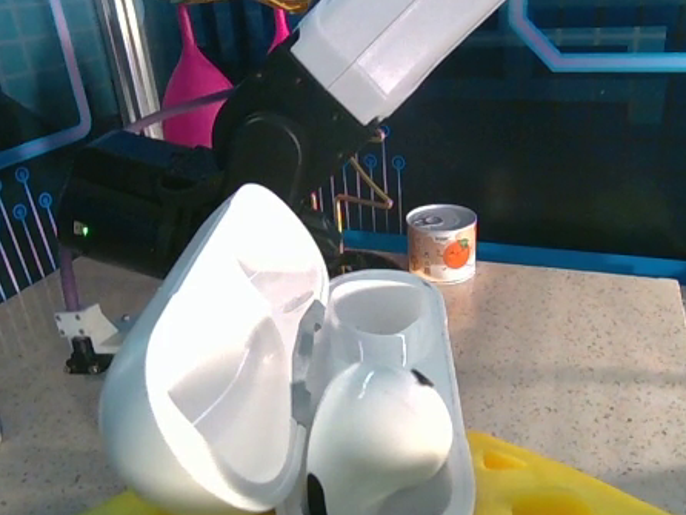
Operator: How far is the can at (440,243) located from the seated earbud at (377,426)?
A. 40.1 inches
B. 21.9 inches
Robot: B
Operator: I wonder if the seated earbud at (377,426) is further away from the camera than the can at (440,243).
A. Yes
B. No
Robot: B
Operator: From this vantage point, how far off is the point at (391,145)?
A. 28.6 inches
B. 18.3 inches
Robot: A
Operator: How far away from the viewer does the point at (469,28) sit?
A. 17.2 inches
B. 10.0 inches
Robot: B
